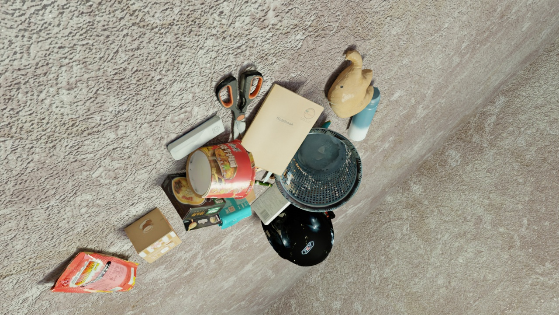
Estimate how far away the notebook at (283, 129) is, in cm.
95.6
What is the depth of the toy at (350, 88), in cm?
106.5
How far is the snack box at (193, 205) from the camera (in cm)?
92.4
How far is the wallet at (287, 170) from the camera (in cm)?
126.9
